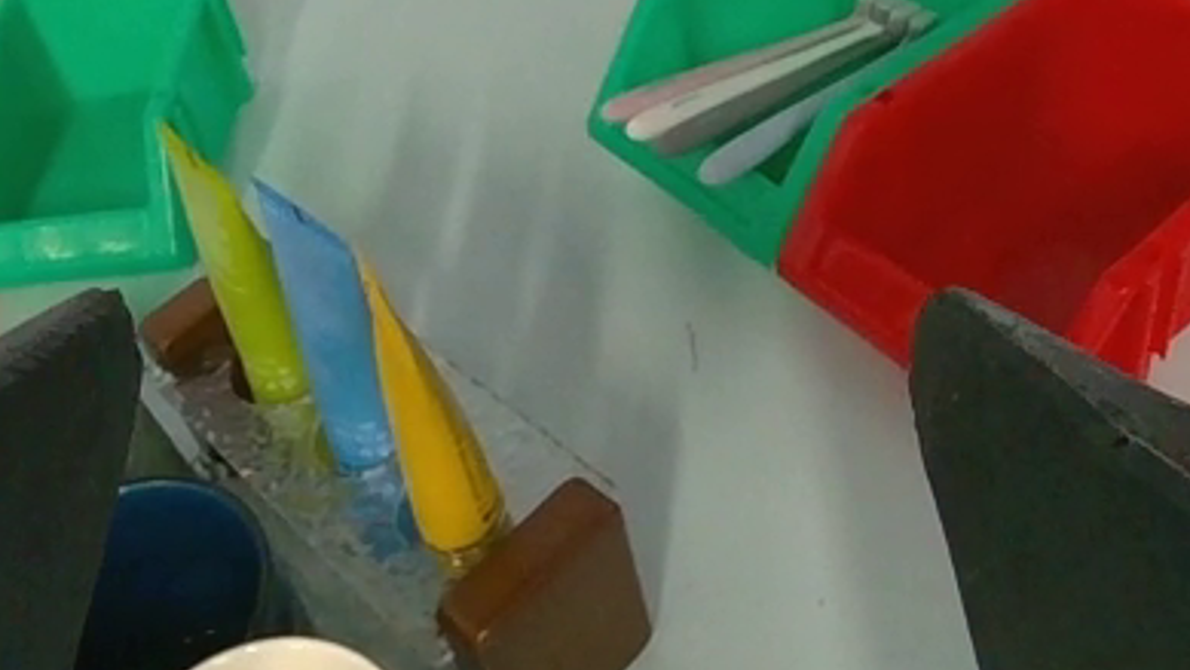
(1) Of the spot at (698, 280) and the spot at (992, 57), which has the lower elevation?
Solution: The spot at (698, 280).
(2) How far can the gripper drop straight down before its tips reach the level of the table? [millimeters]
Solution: 286 millimeters.
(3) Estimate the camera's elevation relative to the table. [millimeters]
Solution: 396 millimeters.
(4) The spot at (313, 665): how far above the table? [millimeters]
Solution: 101 millimeters.
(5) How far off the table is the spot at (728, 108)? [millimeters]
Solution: 44 millimeters.
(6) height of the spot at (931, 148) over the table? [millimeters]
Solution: 47 millimeters.
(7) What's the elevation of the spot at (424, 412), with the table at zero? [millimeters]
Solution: 120 millimeters.
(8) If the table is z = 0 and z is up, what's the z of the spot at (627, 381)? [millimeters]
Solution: 0 millimeters.
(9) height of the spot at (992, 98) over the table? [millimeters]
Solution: 51 millimeters.
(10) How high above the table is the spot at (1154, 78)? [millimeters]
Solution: 49 millimeters.
